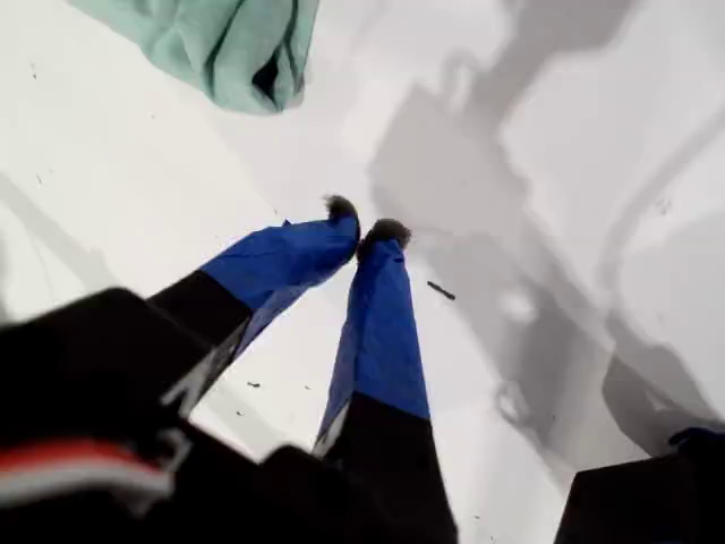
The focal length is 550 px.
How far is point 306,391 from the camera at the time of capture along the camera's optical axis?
327mm

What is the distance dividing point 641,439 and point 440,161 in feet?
0.475

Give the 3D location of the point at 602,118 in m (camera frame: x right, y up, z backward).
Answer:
(0.092, 0.058, -0.211)

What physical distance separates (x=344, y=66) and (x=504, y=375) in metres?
0.164

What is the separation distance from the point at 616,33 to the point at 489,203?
3.06 inches

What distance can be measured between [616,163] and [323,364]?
18.2cm

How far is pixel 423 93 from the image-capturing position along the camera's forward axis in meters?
0.247

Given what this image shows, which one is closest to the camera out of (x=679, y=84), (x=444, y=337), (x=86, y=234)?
(x=679, y=84)

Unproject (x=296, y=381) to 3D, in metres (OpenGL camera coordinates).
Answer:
(-0.037, -0.065, -0.329)

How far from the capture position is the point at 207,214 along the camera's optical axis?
33.5cm

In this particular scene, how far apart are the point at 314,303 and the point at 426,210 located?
8.8cm

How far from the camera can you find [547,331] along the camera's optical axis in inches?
9.51

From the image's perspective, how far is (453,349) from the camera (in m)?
0.268

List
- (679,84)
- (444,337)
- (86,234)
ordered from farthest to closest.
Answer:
(86,234) > (444,337) > (679,84)

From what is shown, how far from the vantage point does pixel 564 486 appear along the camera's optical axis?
255 mm

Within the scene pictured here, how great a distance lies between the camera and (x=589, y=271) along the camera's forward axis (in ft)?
0.743

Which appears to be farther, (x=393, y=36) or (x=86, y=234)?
(x=86, y=234)

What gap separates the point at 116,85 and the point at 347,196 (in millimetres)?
179

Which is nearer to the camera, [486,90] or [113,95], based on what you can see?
[486,90]

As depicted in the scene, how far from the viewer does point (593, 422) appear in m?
0.241

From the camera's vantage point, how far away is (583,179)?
0.720 feet

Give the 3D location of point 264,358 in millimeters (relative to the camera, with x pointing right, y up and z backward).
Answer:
(-58, -53, -339)
